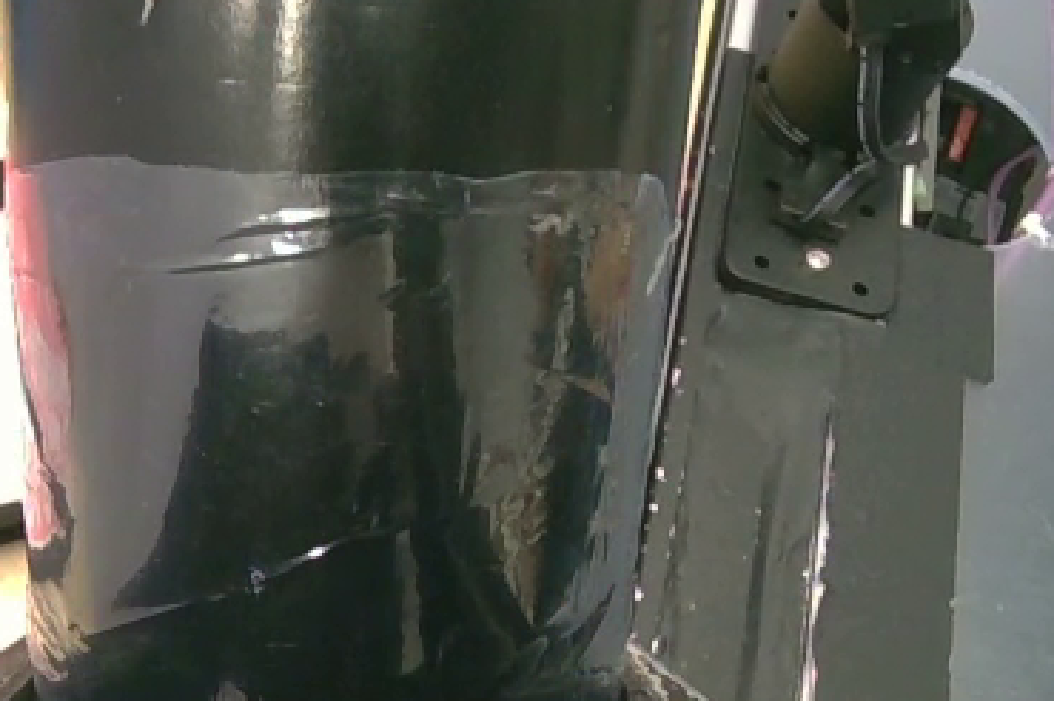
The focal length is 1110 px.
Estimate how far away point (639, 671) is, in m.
0.128
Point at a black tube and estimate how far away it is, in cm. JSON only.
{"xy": [351, 152], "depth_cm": 8.0}
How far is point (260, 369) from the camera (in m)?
0.085
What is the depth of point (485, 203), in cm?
8.4
